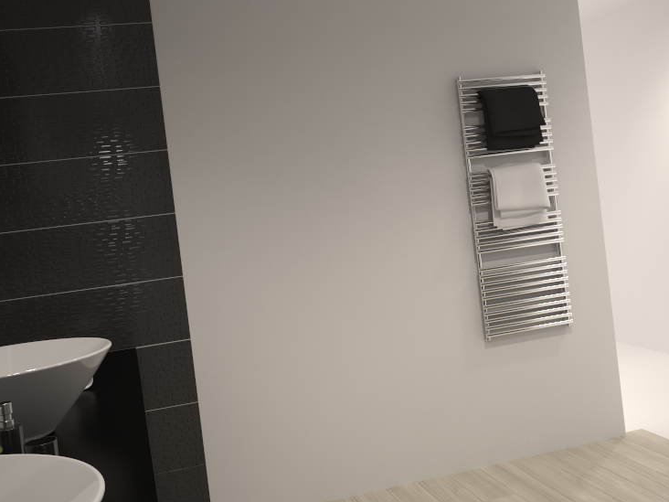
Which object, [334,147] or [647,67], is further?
[647,67]

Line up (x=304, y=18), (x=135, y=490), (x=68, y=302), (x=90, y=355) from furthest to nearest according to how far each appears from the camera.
(x=304, y=18)
(x=68, y=302)
(x=90, y=355)
(x=135, y=490)

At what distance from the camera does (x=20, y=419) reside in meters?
2.07

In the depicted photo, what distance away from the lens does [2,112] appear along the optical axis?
133 inches

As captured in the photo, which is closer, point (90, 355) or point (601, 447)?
point (90, 355)

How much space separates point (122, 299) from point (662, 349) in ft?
13.4

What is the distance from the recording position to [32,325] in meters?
3.44

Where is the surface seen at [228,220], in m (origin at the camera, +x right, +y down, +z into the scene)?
(-0.48, -0.14, 3.64)

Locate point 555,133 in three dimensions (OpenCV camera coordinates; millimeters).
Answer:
(1114, -595, 4045)

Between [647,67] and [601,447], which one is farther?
[647,67]

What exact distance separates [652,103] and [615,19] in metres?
0.74

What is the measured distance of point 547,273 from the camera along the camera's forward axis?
4.01m

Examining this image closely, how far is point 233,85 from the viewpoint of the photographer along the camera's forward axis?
3.62 m

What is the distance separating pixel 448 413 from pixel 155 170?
1794mm

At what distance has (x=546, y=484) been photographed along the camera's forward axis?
3681mm

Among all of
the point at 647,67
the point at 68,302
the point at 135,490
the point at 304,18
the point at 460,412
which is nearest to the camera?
the point at 135,490

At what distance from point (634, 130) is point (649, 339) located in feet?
5.11

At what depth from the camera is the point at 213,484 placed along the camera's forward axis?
3661mm

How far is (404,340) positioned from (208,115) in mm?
1390

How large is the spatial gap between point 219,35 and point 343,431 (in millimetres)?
1897

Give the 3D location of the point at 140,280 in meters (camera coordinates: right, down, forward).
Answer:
(-0.84, 0.13, 3.54)

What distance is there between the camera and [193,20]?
3567mm

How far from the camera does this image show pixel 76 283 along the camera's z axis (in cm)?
348
